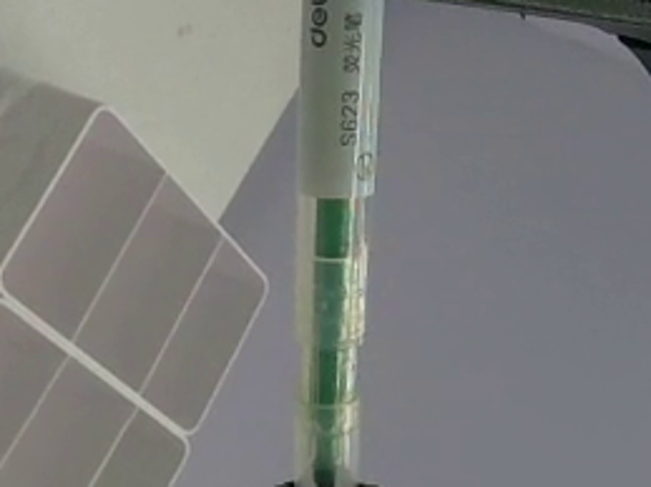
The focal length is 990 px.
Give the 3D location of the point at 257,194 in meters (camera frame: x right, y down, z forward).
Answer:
(-0.061, -0.042, 0.905)

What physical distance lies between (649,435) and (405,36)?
1.477ft

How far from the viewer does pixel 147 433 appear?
1.628ft

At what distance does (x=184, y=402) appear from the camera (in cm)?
51.2

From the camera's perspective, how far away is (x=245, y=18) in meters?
0.74

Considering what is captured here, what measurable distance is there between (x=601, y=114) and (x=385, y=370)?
0.33m

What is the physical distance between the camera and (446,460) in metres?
0.79

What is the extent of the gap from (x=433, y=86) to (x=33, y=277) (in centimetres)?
59.5

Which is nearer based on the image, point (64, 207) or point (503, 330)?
point (64, 207)

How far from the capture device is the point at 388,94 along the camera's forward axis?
3.153ft

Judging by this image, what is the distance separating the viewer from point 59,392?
0.47 m

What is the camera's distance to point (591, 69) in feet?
3.20

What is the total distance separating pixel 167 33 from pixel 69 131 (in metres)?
0.23

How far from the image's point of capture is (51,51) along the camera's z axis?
51.1 cm

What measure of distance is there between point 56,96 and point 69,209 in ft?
0.18

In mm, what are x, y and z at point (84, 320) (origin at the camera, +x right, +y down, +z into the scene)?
(-106, 34, 437)

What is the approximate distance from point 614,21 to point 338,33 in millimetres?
42

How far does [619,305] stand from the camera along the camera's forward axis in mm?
852

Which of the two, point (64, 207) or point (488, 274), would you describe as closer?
point (64, 207)

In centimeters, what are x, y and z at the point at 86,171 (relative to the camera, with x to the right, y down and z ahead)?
(-10.9, -3.2, 45.9)
